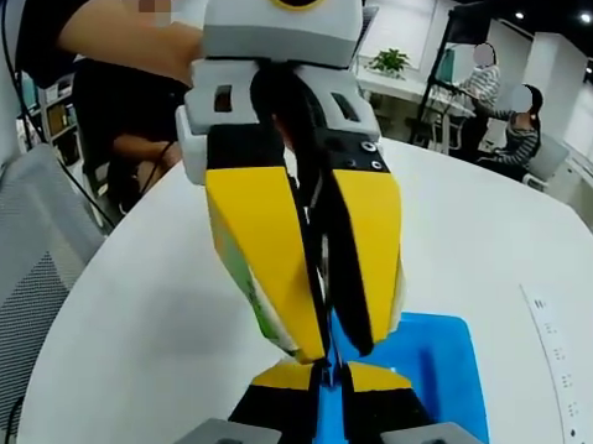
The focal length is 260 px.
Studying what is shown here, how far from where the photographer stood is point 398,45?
3.161 meters

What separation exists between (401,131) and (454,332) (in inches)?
100.98

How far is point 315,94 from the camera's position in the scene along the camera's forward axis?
100 millimetres

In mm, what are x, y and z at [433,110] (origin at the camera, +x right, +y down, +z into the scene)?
(1054, -920, 1741)

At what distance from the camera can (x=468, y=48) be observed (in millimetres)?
1151

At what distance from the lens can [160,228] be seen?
11.85 inches

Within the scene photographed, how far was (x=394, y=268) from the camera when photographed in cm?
6.1

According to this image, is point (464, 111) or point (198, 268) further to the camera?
point (464, 111)

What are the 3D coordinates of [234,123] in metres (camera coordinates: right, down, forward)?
(-0.021, -0.032, 0.079)

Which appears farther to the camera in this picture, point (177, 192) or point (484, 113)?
point (484, 113)

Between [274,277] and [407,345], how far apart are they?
7.65 inches

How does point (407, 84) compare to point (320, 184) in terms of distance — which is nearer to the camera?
point (320, 184)

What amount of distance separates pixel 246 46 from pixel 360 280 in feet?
0.372

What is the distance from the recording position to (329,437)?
0.457 feet

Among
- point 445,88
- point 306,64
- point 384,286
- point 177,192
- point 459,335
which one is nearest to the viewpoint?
point 384,286

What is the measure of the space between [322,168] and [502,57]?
4.765 m

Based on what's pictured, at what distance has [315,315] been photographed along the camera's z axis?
0.052m

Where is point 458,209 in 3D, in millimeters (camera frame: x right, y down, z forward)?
(282, -27, 394)

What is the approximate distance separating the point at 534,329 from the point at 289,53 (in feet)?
1.250

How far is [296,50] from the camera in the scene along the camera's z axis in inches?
4.24

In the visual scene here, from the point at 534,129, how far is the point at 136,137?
212.3 centimetres

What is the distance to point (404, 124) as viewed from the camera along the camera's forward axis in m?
2.322

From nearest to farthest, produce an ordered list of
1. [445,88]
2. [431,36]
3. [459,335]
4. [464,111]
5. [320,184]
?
1. [320,184]
2. [459,335]
3. [445,88]
4. [464,111]
5. [431,36]
